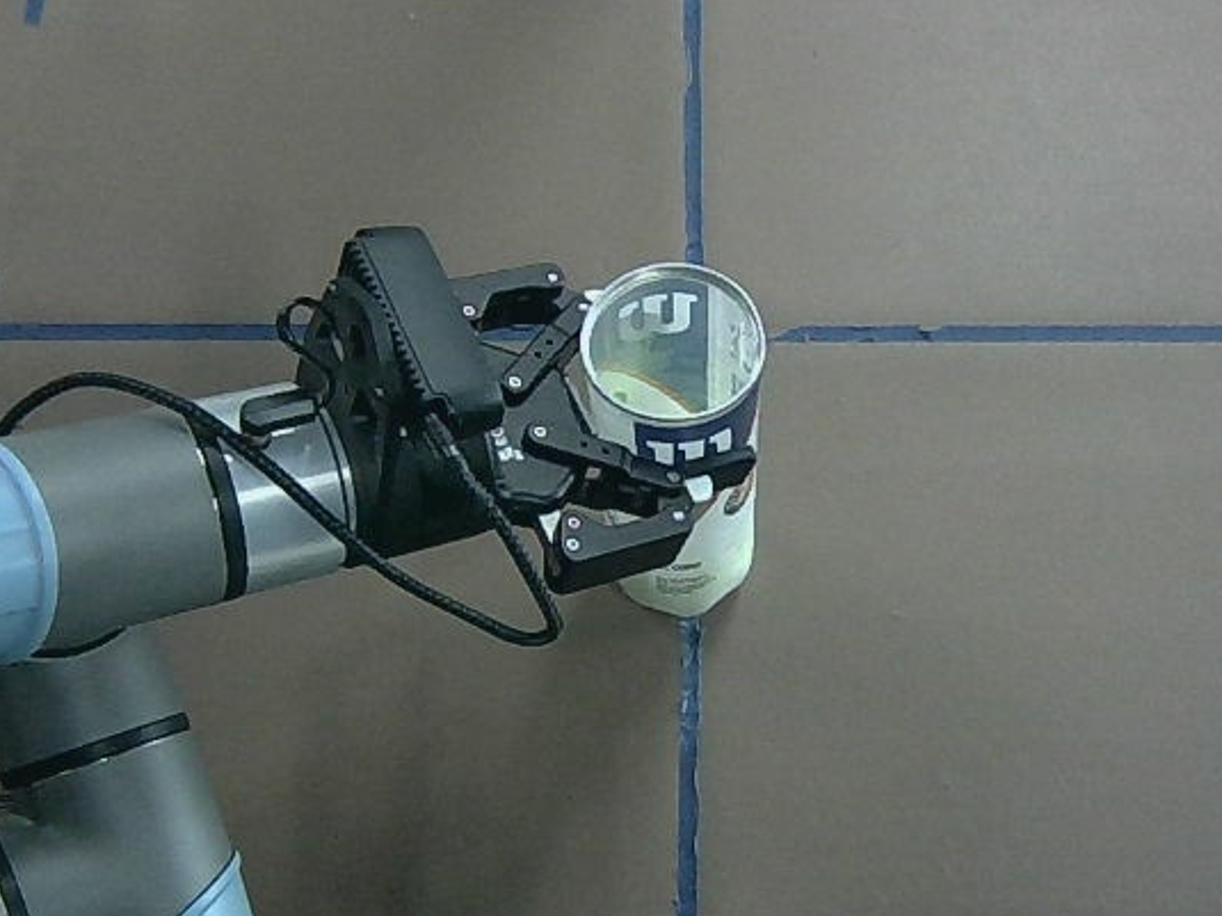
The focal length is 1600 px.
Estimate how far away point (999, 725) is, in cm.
81.9
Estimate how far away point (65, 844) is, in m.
0.616
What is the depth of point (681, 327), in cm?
71.6
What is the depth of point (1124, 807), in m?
0.807
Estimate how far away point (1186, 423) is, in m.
0.886
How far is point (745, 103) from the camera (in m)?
0.948
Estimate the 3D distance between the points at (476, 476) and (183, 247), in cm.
39.7
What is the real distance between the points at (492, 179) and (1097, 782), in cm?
48.2
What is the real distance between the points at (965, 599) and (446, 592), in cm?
27.5
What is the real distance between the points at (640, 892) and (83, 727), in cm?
28.6
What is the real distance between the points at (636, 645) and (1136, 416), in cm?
30.5
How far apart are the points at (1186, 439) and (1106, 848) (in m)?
0.234
